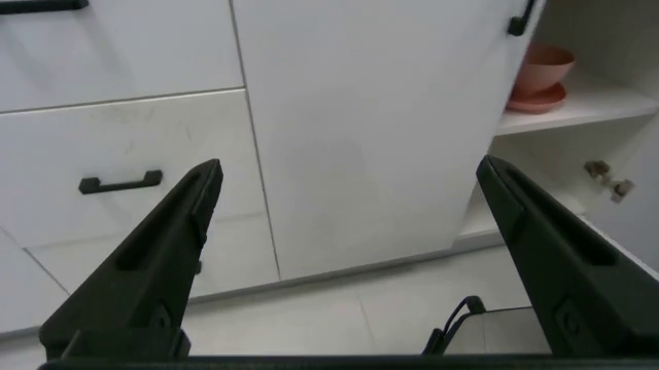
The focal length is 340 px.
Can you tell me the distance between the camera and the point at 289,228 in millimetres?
582

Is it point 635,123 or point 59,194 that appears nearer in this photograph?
point 59,194

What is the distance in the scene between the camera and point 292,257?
0.635 m

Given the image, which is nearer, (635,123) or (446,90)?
(446,90)

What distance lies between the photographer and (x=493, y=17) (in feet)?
1.367

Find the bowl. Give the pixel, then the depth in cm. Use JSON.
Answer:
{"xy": [541, 67], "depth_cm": 58.4}

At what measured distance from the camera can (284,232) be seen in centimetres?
58.5

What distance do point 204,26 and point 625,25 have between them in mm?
803

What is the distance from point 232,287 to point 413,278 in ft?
1.358

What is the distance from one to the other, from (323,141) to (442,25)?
0.678 ft

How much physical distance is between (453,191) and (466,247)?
29.6 centimetres

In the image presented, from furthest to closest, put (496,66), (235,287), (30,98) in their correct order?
(235,287) > (496,66) > (30,98)

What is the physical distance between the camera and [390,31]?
1.308 feet

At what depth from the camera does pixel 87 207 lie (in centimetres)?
47.2

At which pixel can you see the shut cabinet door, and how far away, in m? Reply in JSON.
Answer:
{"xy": [372, 134], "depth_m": 0.489}

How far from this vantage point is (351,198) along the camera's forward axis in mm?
566

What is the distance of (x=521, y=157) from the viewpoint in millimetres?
938

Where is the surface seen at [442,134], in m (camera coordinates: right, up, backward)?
(0.168, 0.085, -0.520)

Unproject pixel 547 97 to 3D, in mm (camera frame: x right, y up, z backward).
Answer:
(395, 171, -624)
